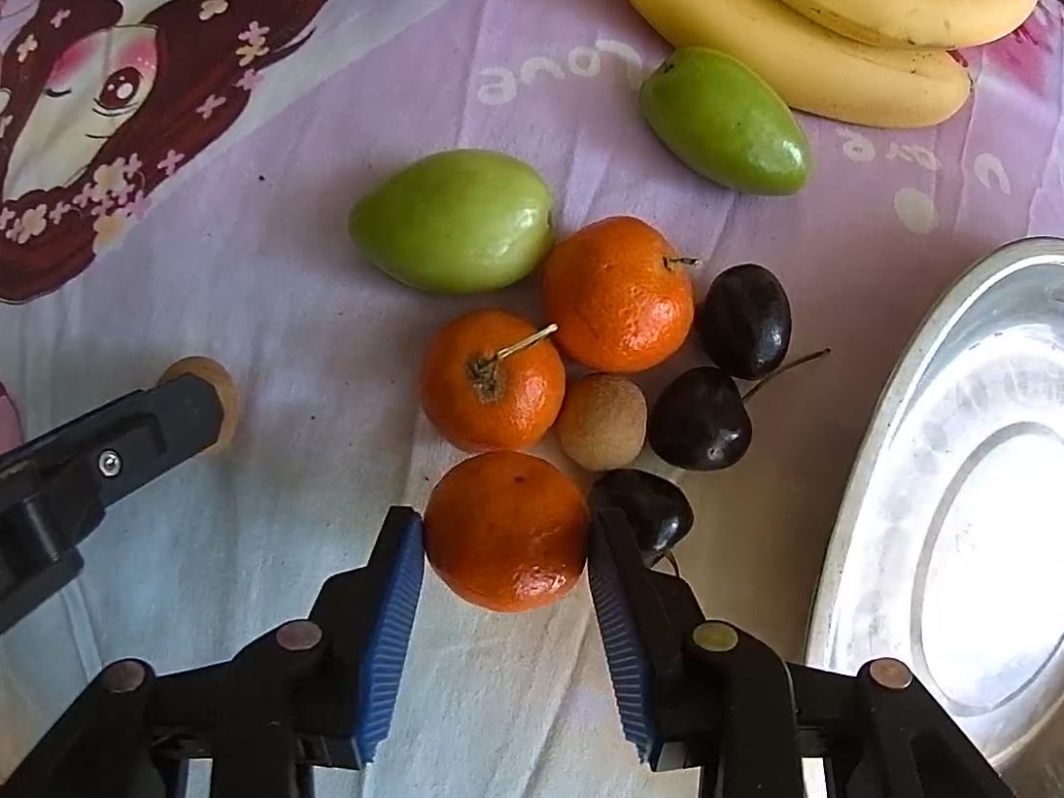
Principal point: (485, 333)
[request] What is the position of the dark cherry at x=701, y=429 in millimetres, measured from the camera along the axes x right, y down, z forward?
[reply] (53, 16, 151)
